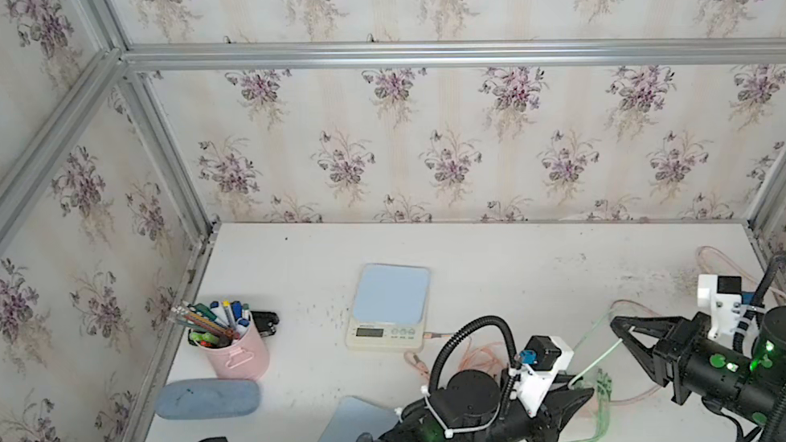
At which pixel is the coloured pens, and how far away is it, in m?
(215, 323), 0.940 m
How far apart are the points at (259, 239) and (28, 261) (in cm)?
47.1
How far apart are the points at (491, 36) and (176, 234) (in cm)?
72.0
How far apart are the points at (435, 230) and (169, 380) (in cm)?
56.8
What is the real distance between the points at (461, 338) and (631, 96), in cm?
69.7
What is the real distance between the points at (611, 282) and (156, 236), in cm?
85.8
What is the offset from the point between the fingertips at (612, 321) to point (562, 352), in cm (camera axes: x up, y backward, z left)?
-3.1, 3.1, 6.2
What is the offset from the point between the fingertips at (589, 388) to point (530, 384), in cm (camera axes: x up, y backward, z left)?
2.0, 8.2, 8.3
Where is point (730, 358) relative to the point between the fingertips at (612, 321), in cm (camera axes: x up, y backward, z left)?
-3.0, 9.5, -9.3
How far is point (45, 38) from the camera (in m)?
0.802
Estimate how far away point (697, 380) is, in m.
0.591
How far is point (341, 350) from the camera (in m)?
1.031
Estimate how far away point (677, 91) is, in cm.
105.8
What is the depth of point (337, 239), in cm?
120.0
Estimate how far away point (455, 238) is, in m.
1.205
